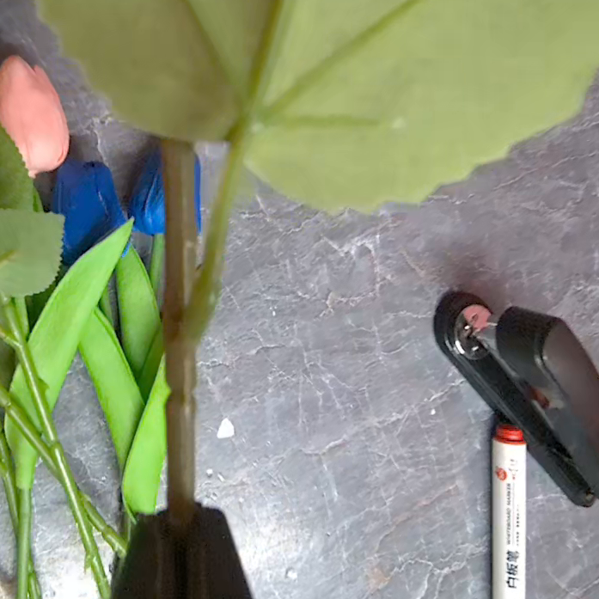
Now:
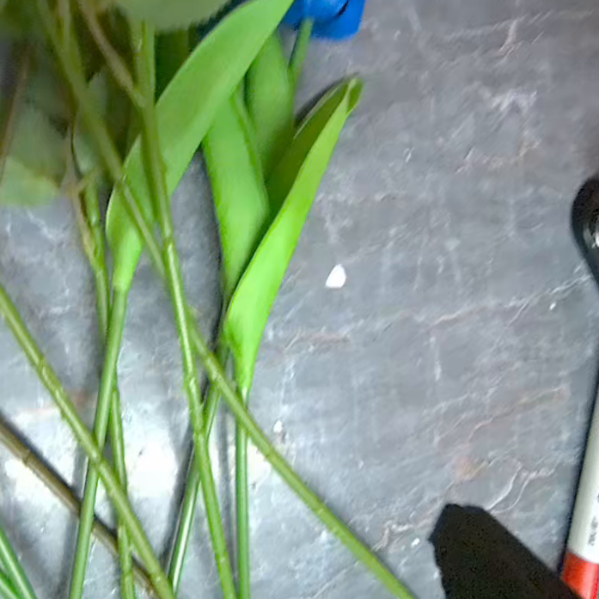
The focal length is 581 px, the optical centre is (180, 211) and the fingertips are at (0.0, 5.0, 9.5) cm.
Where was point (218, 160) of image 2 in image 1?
[94, 362]
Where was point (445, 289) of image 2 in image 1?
[328, 418]
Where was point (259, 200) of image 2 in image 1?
[132, 390]
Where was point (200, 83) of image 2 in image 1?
[62, 316]
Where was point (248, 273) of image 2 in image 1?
[133, 452]
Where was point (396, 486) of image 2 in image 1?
out of view
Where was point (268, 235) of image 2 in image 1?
[144, 418]
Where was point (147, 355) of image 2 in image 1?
[61, 534]
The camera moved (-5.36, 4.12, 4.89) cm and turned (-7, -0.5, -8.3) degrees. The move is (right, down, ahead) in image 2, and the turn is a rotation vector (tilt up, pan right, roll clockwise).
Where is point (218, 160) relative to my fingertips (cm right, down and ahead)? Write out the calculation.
Same point in image 1: (94, 362)
Lens distortion: small
Corrected for the turn = (94, 362) rotated by (7, 0.5, 8.3) degrees = (86, 275)
Parallax in x = 86 - 218 = -132 px
Pixels from centre = 86 - 180 = -94 px
Depth = (focal length * move right - pixels from centre * move ahead) / parallax = (581 * (-5.36) - (-94) * 4.89) / (-132) = (-3114.16 - (-459.66)) / (-132) = -2654.5 / (-132) = 20.1 cm
Right of the camera = (x - centre x) * depth / focal length = (218 - 180) * 20.1 / 581 = 1.3 cm
Down from the camera = (y - centre y) * depth / focal length = (160 - 211) * 20.1 / 581 = -1.8 cm
From the fingertips = (right, down, depth) - fingertips = (1.3, -1.8, 20.1) - (0.0, 5.0, 9.5) = (1.3, -6.8, 10.6) cm
If I closed now, would that point be between the fingertips? no
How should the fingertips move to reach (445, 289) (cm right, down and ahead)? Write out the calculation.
Same point in image 1: (328, 418)
Lens distortion: small
Corrected for the turn = (328, 418) rotated by (7, 0.5, 8.3) degrees = (302, 360)
Parallax in x = 302 - 445 = -143 px
Pixels from centre = 302 - 180 = 122 px
Depth = (focal length * move right - pixels from centre * move ahead) / parallax = (581 * (-5.36) - 122 * 4.89) / (-143) = (-3114.16 - 596.58) / (-143) = -3710.74 / (-143) = 25.9 cm
Right of the camera ~ 11.8 cm
Down from the camera ~ 3.2 cm
From the fingertips = (right, down, depth) - fingertips = (11.8, 3.2, 25.9) - (0.0, 5.0, 9.5) = (11.8, -1.8, 16.4) cm
If I closed now, would that point be between the fingertips? no
